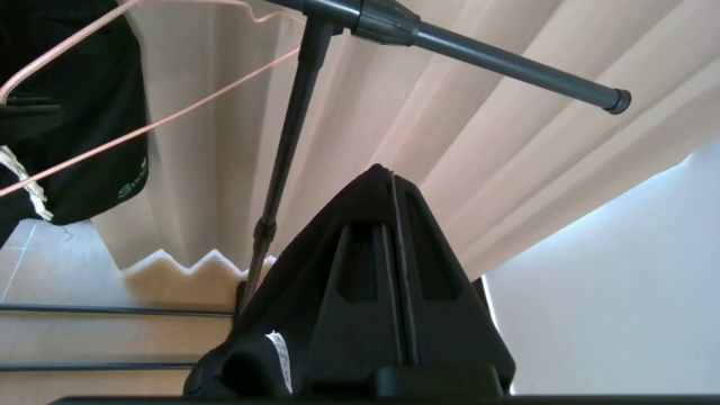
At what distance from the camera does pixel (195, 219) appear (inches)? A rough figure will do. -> Estimated at 41 inches.
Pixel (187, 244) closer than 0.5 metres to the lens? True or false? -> False.
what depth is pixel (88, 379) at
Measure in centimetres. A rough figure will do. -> 101 centimetres.
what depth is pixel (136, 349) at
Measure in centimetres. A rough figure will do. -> Estimated at 109 centimetres.
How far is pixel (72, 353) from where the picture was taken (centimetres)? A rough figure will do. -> Roughly 103 centimetres.
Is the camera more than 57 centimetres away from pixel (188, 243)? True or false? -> True.
